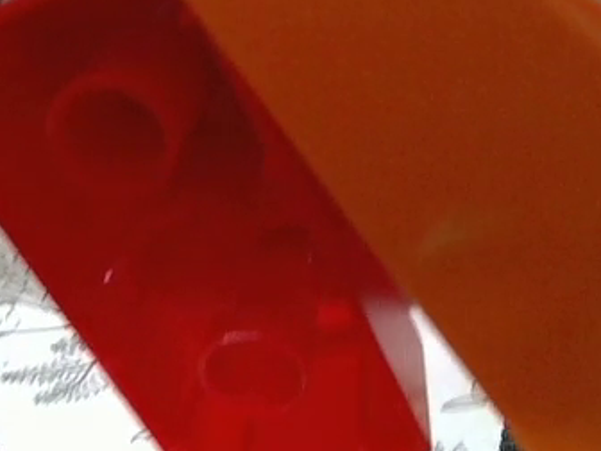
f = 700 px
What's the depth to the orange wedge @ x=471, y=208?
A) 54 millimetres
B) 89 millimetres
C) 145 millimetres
A

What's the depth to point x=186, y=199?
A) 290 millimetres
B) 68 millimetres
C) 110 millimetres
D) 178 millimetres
B

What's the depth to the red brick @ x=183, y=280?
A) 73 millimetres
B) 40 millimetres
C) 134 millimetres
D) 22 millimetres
A

